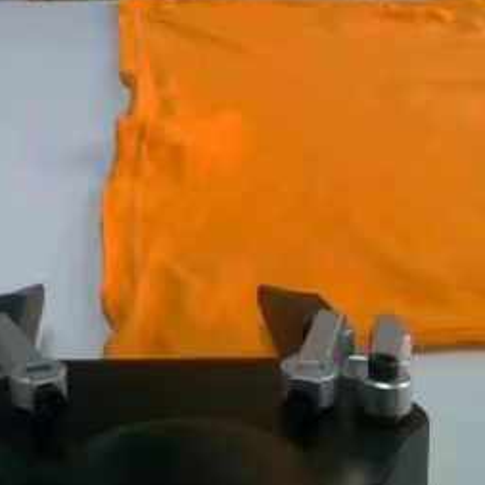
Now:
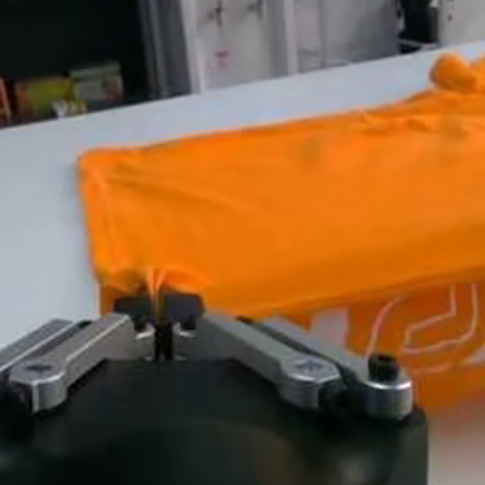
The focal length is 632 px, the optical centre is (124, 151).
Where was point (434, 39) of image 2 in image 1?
out of view
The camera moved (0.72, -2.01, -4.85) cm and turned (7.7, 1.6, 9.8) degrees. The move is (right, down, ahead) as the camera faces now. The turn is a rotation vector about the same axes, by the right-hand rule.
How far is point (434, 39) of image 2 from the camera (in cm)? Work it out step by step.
In image 1: out of view, so can't triangulate
Depth by eye ≈ 181.8 cm
